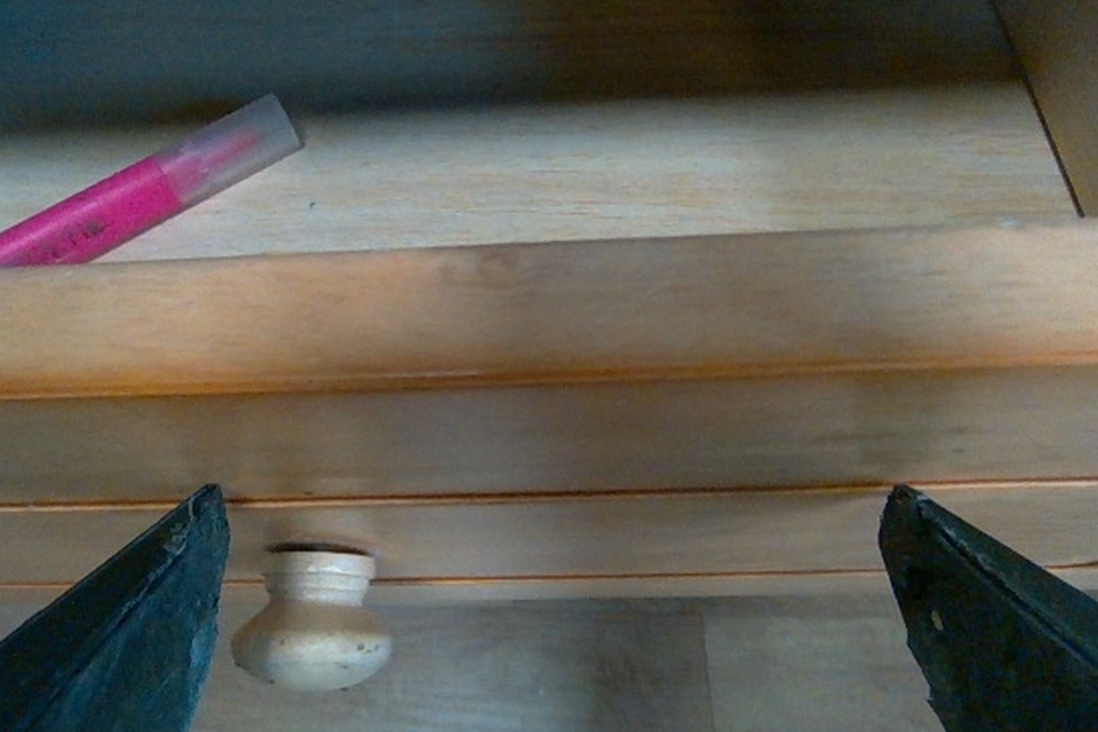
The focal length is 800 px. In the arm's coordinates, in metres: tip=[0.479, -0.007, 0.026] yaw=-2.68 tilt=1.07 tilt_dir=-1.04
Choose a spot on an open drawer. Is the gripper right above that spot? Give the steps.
Open drawer: at (493, 317)
Spot straight below the gripper: (537, 503)
Error right in the picture ~ -0.002 m
Error up in the picture ~ 0.004 m
Picture right, in the arm's axes = (cos(yaw), sin(yaw)) = (cos(-2.68), sin(-2.68)) = (-0.895, -0.445)
Picture up, in the arm's axes = (-sin(yaw), cos(yaw)) = (0.445, -0.895)
Move = error right * picture right + error up * picture up = -0.002 * (-0.895, -0.445) + 0.004 * (0.445, -0.895) = (0.004, -0.003) m
Goal = tip + move = (0.479, -0.007) + (0.004, -0.003) = (0.483, -0.010) m
Distance to move = sqrt(0.004**2 + (-0.003)**2) = 0.005 m
Lined up (within 0.02 m)? 0.005 < 0.02, so yes
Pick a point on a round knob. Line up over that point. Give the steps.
Round knob: at (315, 622)
Spot straight below the gripper: (537, 503)
Error right in the picture ~ -0.030 m
Error up in the picture ~ -0.012 m
Picture right, in the arm's axes = (cos(yaw), sin(yaw)) = (cos(-2.68), sin(-2.68)) = (-0.895, -0.445)
Picture up, in the arm's axes = (-sin(yaw), cos(yaw)) = (0.445, -0.895)
Move = error right * picture right + error up * picture up = -0.030 * (-0.895, -0.445) + (-0.012) * (0.445, -0.895) = (0.022, 0.024) m
Goal = tip + move = (0.479, -0.007) + (0.022, 0.024) = (0.501, 0.017) m
Distance to move = sqrt(0.022**2 + 0.024**2) = 0.033 m
Already lined up (within 0.02 m)? 0.033 >= 0.02, so no
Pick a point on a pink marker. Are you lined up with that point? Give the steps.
Pink marker: at (115, 213)
Spot straight below the gripper: (537, 503)
Error right in the picture ~ -0.103 m
Error up in the picture ~ 0.090 m
Picture right, in the arm's axes = (cos(yaw), sin(yaw)) = (cos(-2.68), sin(-2.68)) = (-0.895, -0.445)
Picture up, in the arm's axes = (-sin(yaw), cos(yaw)) = (0.445, -0.895)
Move = error right * picture right + error up * picture up = -0.103 * (-0.895, -0.445) + 0.090 * (0.445, -0.895) = (0.132, -0.035) m
Goal = tip + move = (0.479, -0.007) + (0.132, -0.035) = (0.611, -0.042) m
Distance to move = sqrt(0.132**2 + (-0.035)**2) = 0.137 m
Lined up (within 0.02 m)? 0.137 >= 0.02, so no
